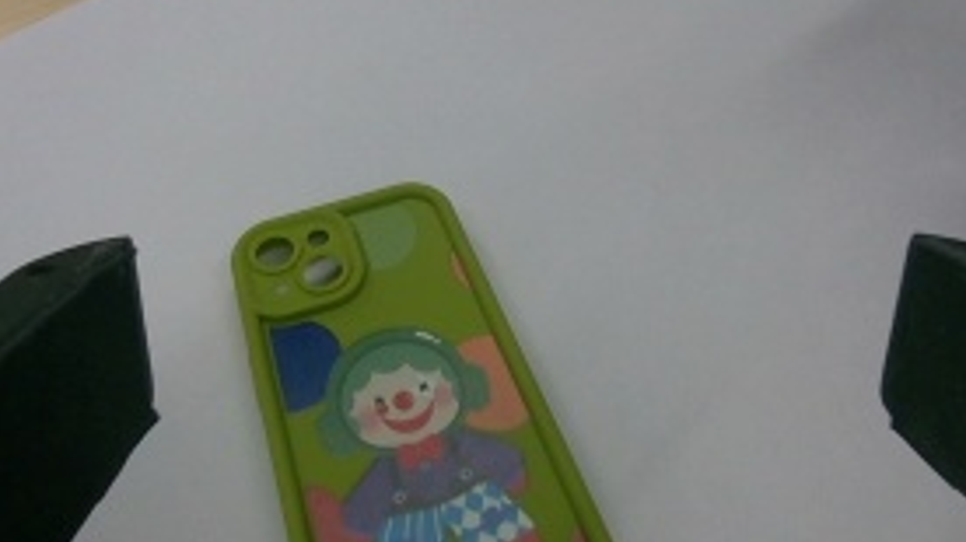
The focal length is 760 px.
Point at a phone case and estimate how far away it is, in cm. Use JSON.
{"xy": [442, 515], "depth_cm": 19.0}
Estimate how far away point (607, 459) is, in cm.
21.2
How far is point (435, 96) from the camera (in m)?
0.320
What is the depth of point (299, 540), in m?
0.186
